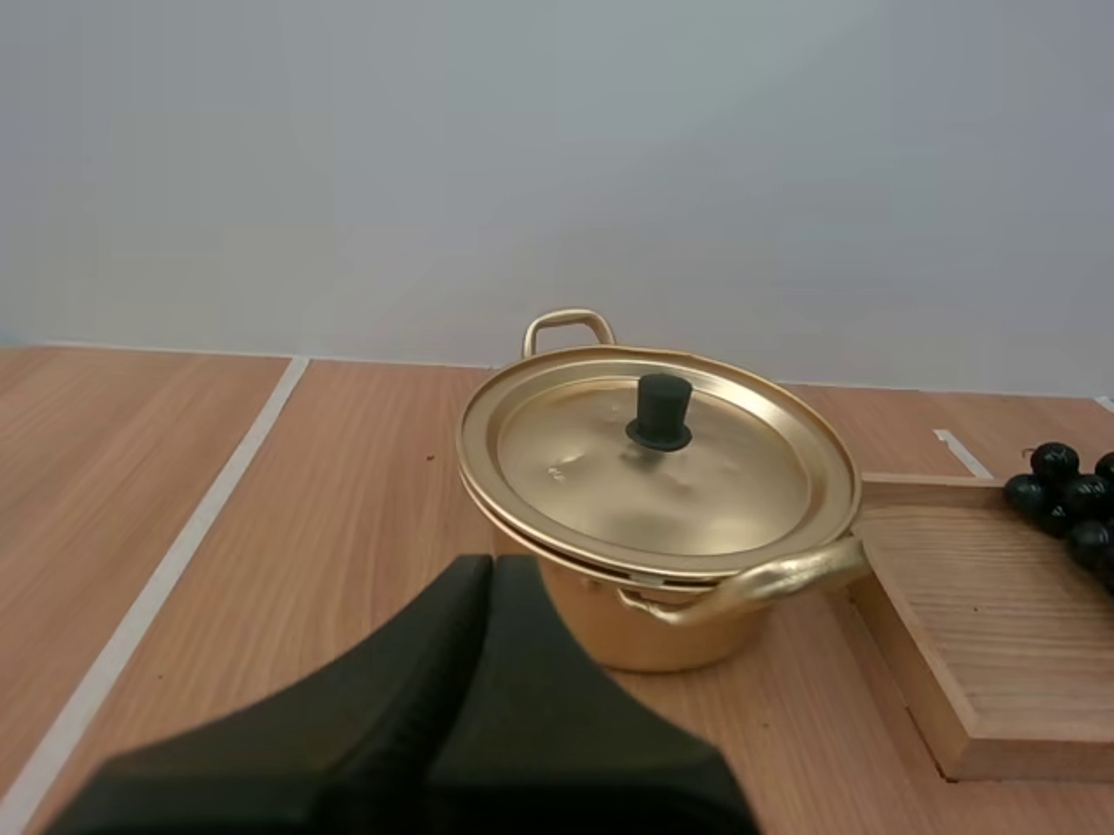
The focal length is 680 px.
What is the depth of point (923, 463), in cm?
42.9
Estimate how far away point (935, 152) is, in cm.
42.6
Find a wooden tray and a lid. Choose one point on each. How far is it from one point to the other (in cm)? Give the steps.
Wooden tray: pixel (987, 625), depth ≈ 30.0 cm
Lid: pixel (674, 465), depth ≈ 27.0 cm
Gap across the image ≈ 16.3 cm
Depth gap = 30.0 - 27.0 = 3.0 cm
Total distance = √(gap across the image² + depth gap²) = √(16.3² + 3.0²) = 16.6 cm
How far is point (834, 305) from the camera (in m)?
0.479
